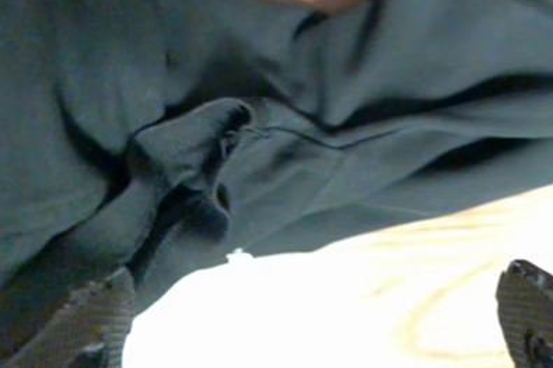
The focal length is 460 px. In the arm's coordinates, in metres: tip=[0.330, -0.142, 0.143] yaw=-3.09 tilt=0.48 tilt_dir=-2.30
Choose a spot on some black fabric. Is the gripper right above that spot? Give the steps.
Black fabric: at (150, 125)
Going straight down, the gripper lands at: (226, 173)
Error right in the image ~ -0.030 m
Error up in the image ~ 0.022 m
Image right, in the arm's axes = (cos(yaw), sin(yaw)) = (cos(-3.09), sin(-3.09)) = (-0.999, -0.052)
Image up, in the arm's axes = (-sin(yaw), cos(yaw)) = (0.052, -0.999)
Move = error right * image right + error up * image up = -0.030 * (-0.999, -0.052) + 0.022 * (0.052, -0.999) = (0.031, -0.020) m
New position = tip + move = (0.330, -0.142) + (0.031, -0.020) = (0.361, -0.162) m
Distance to move = sqrt(0.031**2 + (-0.020)**2) = 0.037 m
Lined up (within 0.02 m)? 0.037 >= 0.02, so no
